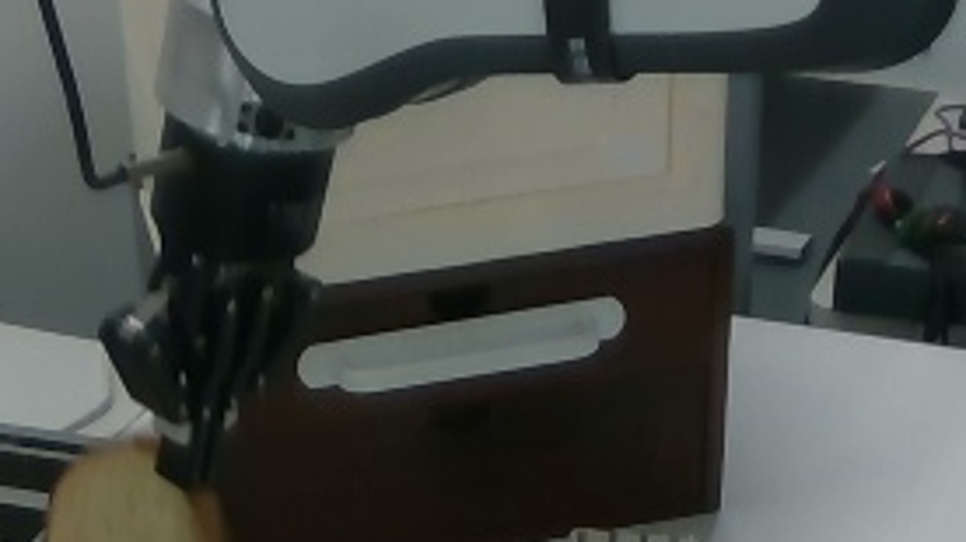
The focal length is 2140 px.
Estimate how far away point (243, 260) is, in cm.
90.4
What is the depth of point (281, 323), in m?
0.99
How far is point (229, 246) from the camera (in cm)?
90.0
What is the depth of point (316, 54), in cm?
72.3
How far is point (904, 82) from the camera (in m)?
0.66
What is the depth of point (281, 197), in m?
0.89
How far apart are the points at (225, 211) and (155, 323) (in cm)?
6.0
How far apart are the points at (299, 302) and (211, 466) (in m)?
0.09
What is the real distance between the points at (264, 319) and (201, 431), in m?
0.06
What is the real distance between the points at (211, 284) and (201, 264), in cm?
1.4
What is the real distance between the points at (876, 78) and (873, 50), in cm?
1.8
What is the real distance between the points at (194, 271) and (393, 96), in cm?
20.3
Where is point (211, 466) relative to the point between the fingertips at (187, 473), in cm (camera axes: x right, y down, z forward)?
1.2, -0.3, -0.6
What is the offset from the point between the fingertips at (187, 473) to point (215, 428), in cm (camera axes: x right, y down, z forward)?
1.3, -2.1, -1.5
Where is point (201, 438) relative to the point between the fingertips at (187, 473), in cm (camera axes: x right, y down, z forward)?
0.7, -1.5, -2.5
